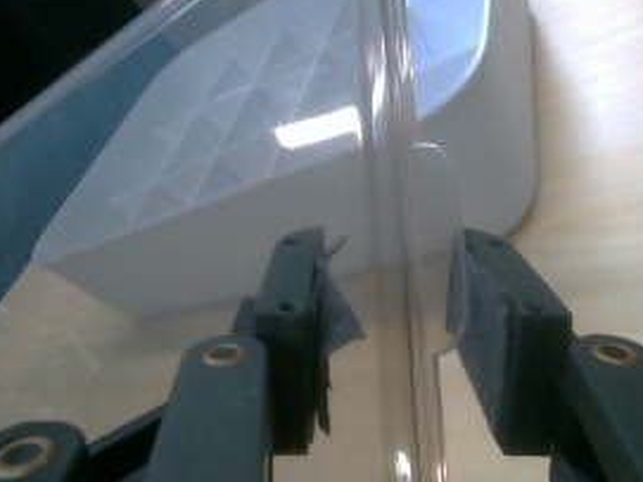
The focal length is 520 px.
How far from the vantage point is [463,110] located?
190mm

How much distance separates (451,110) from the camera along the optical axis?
0.619 feet

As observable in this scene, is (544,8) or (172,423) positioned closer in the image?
(172,423)

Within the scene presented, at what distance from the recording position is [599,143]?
0.742 ft

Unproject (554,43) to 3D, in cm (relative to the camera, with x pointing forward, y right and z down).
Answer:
(28.7, 13.3, -11.2)

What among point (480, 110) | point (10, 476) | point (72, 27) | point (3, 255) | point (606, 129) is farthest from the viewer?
point (72, 27)

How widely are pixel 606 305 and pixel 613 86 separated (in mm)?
120

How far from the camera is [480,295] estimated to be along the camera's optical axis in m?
0.084

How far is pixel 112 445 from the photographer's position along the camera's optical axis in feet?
0.211

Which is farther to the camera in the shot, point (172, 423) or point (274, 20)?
point (274, 20)

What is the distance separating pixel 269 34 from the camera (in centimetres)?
21.7

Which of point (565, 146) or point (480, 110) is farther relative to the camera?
point (565, 146)

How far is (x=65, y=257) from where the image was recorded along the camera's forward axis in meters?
0.280

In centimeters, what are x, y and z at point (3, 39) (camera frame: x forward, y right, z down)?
(160.0, -97.3, -62.0)

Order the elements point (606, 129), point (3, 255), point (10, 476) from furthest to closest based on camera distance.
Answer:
point (3, 255), point (606, 129), point (10, 476)

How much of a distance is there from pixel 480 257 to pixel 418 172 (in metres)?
0.023

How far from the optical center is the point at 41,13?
1.715 metres

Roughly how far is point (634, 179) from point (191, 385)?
0.675 ft

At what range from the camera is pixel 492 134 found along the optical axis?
0.199 meters

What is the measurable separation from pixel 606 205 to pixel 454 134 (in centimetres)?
7.2

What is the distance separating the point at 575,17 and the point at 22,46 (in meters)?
1.799

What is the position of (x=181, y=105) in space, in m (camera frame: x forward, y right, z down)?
(0.251, -0.067, -0.065)
